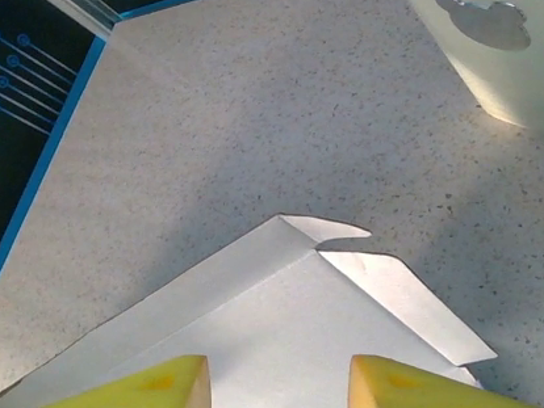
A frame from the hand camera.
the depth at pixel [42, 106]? 80.3 centimetres.
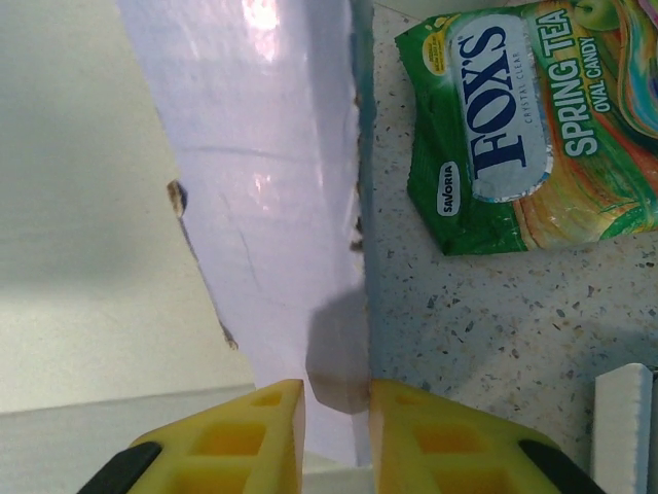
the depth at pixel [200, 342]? 15.2 centimetres.
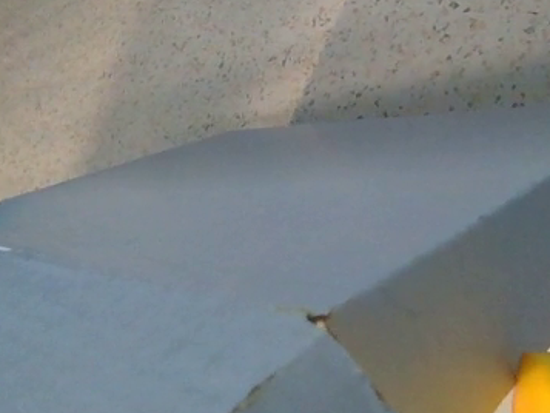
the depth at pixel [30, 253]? 12.8 centimetres.
